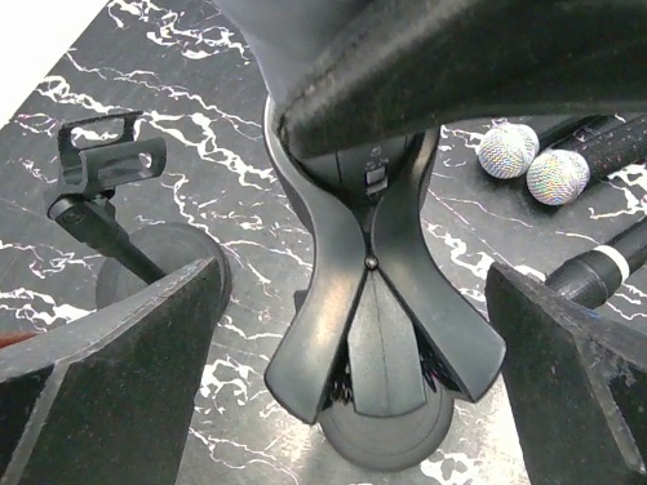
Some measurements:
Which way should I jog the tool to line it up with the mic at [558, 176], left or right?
right
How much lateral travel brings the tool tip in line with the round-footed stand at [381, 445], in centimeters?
About 2.0 cm to the right, I think.
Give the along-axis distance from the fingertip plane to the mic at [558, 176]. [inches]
Something like 9.0 in.
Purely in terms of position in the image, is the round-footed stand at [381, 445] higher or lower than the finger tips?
In the image, the round-footed stand at [381, 445] appears lower than the finger tips.
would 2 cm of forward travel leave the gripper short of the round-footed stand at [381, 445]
yep
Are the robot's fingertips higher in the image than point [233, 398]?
Yep.
